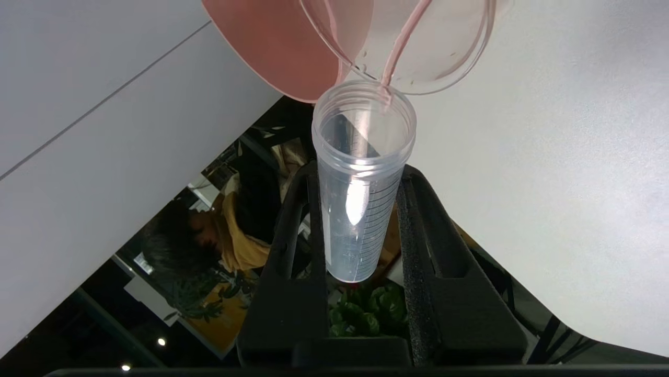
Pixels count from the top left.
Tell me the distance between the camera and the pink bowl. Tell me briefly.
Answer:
28.9cm.
